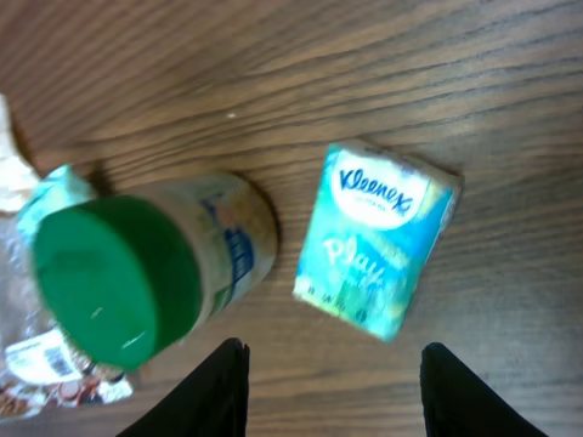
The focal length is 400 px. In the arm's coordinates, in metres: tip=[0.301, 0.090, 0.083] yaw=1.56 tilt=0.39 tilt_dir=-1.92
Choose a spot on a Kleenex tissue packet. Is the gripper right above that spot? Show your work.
Kleenex tissue packet: pixel (388, 196)
Spot straight below the gripper: (405, 260)
Offset right in the image ~ -0.007 m
Offset up in the image ~ 0.025 m
Image right, in the arm's axes = (cos(yaw), sin(yaw)) = (cos(1.56), sin(1.56)) = (0.011, 1.000)
Image up, in the arm's axes = (-sin(yaw), cos(yaw)) = (-1.000, 0.011)
Move = offset right * image right + offset up * image up = -0.007 * (0.011, 1.000) + 0.025 * (-1.000, 0.011) = (-0.025, -0.007) m
Goal = tip + move = (0.301, 0.090) + (-0.025, -0.007) = (0.276, 0.083) m
Distance to move = sqrt((-0.025)**2 + (-0.007)**2) = 0.026 m
Lined up (within 0.02 m)? 0.026 >= 0.02, so no
